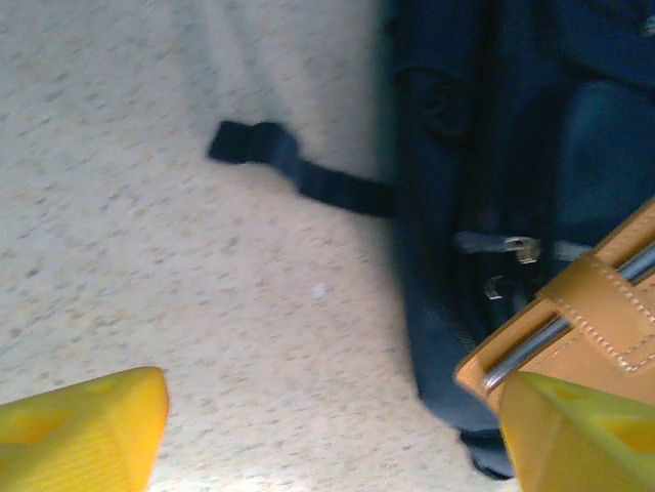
To get the zipper pulls at x=501, y=246 sliding away from the loose strap at x=302, y=177, which side of it do I hit, left or right, camera view? left
Suppose the zipper pulls at x=501, y=246 is dragged straight away from the loose strap at x=302, y=177. Which way does it move in the camera's view, left or right? right
